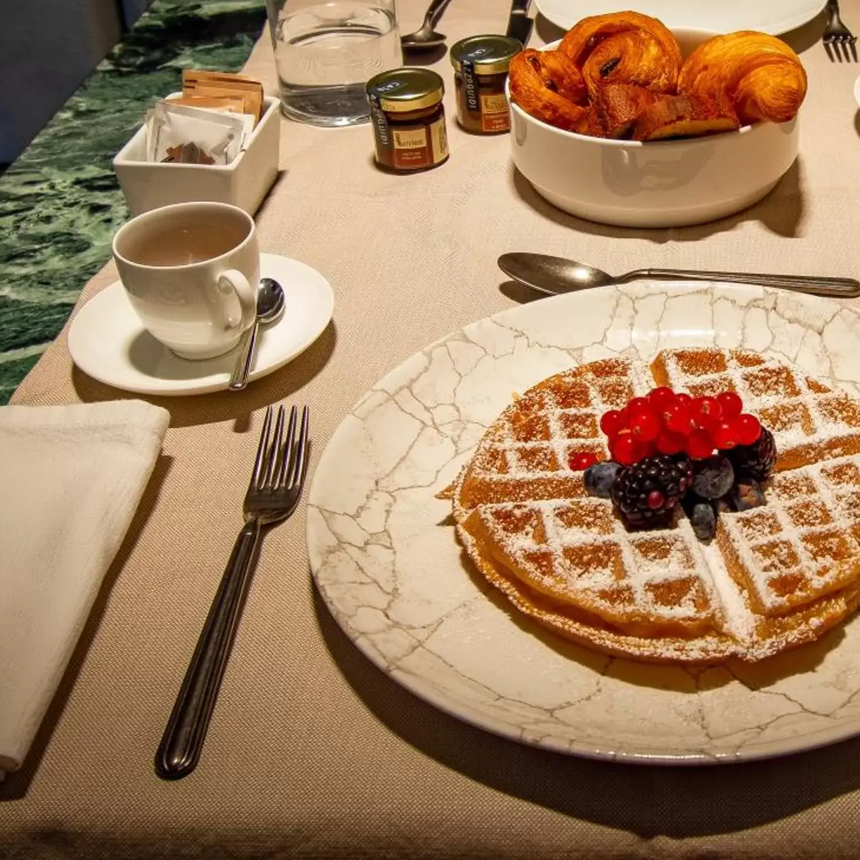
How distant is the dessert spoon at (589, 275) from the round waffle at (670, 568)? A rough figure will do. Use a full sentence.
=> The Euclidean distance from the round waffle at (670, 568) to the dessert spoon at (589, 275) measures 26 centimeters.
I'd like to know which is nearer the camera: the round waffle at (670, 568) or the dessert spoon at (589, 275). Use a full sentence.
=> Out of the round waffle at (670, 568) and the dessert spoon at (589, 275), closest to the camera is the round waffle.
